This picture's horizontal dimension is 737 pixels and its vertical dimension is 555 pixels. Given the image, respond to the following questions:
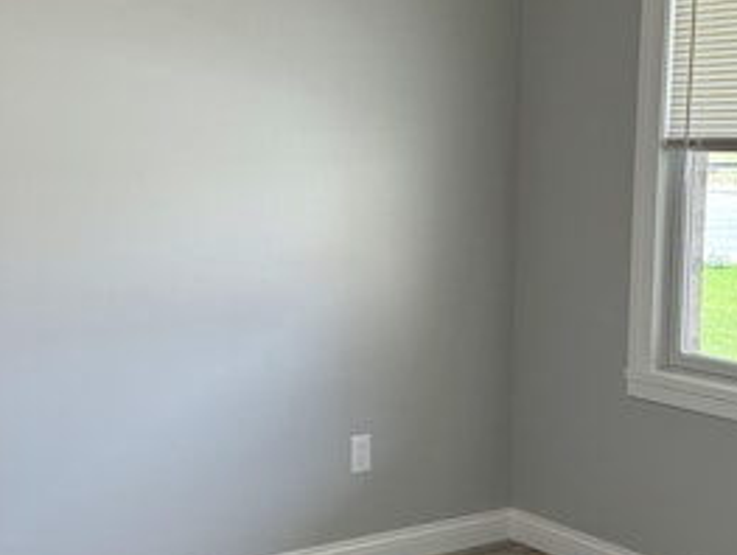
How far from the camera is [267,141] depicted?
3.56 metres

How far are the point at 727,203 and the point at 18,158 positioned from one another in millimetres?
2022

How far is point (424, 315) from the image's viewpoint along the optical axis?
4007 mm

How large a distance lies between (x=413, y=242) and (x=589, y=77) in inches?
30.0

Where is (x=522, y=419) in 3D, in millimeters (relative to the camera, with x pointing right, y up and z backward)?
(527, -491, -4242)

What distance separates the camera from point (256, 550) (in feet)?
12.0

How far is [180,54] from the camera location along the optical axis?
337 centimetres

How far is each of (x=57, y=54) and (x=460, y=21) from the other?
55.8 inches

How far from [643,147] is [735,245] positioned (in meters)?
0.40

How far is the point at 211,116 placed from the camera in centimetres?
344

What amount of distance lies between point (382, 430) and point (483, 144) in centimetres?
101

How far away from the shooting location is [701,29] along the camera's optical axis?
3572 millimetres

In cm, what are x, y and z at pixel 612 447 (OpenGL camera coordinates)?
(77, -54, -394)

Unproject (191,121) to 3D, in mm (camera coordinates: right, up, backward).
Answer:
(-505, 443, -3404)

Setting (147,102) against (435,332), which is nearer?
(147,102)

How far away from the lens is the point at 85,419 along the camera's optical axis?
3.30 metres

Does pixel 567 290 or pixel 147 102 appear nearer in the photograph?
pixel 147 102

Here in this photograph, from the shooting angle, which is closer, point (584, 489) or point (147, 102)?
point (147, 102)

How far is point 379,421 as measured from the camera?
155 inches

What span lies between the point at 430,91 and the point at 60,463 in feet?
5.47

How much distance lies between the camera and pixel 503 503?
169 inches
